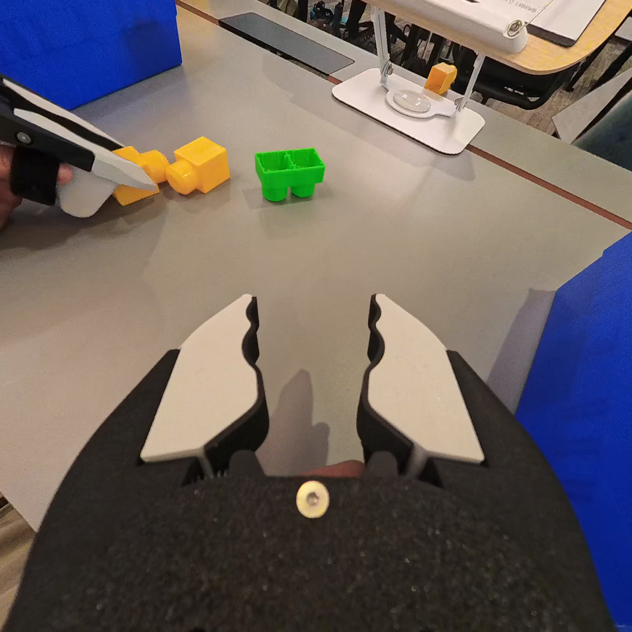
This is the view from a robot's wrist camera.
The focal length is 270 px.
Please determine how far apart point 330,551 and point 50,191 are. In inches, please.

11.0 inches.

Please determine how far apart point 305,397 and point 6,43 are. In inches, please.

16.2 inches.

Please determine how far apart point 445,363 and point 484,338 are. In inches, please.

7.5 inches.

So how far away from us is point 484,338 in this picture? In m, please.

0.240 metres.

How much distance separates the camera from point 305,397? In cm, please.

19.3 centimetres.

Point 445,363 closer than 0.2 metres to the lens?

Yes.

